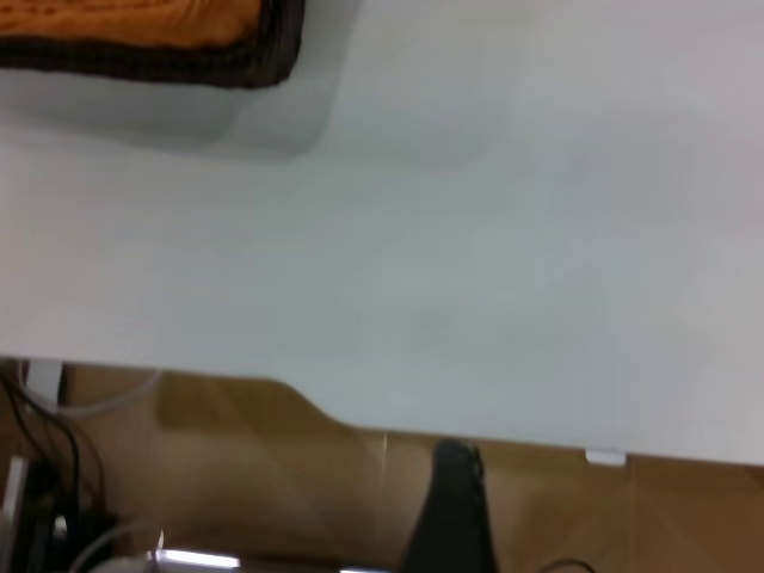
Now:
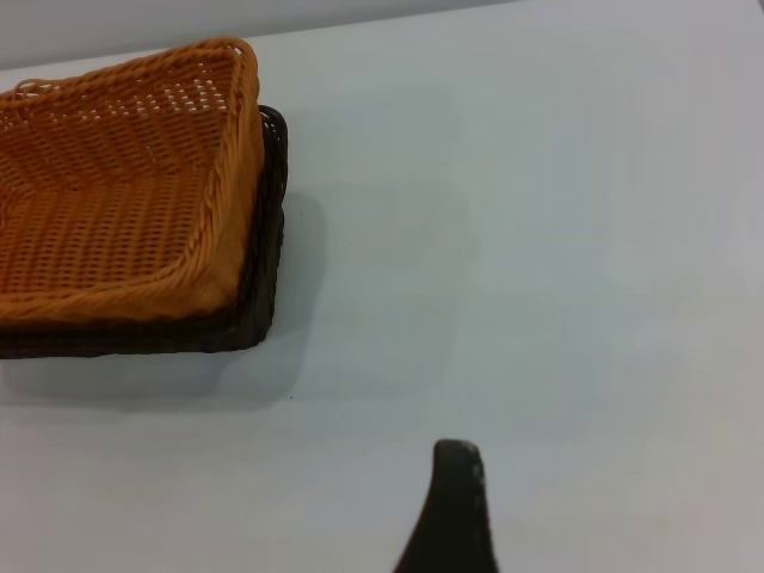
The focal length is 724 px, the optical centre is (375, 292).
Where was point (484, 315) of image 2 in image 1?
[547, 76]
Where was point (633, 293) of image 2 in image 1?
[730, 64]
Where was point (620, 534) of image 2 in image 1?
[654, 335]
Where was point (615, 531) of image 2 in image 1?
[649, 332]
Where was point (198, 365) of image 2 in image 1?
[212, 103]
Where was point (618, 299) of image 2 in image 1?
[712, 70]
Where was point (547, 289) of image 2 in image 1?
[628, 49]
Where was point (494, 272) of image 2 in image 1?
[569, 21]
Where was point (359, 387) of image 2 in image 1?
[393, 148]
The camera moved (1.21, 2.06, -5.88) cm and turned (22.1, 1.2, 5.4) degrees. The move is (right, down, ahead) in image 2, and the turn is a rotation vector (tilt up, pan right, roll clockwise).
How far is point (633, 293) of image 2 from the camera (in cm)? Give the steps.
Match in image 1: (730, 64)
Lens distortion: small
Corrected for the turn = (730, 64) rotated by (-22.1, -1.2, -5.4) degrees = (685, 321)
Disparity in x = 685 - 633 = 52 px
Pixels from centre = 685 - 375 = 310 px
Depth = (focal length · move right - pixels from centre · move ahead) / disparity = (724 · 1.21 - 310 · (-5.88)) / 52 = (876.04 - (-1822.8)) / 52 = 2698.84 / 52 = 51.9 cm
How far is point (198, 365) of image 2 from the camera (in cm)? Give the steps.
Match in image 1: (212, 103)
Lens distortion: small
Corrected for the turn = (212, 103) rotated by (-22.1, -1.2, -5.4) degrees = (196, 403)
Disparity in y = 403 - 365 = 38 px
Pixels from centre = 403 - 292 = 111 px
Depth = (focal length · move down - pixels from centre · move ahead) / disparity = (724 · 2.06 - 111 · (-5.88)) / 38 = (1491.44 - (-652.68)) / 38 = 2144.12 / 38 = 56.4 cm
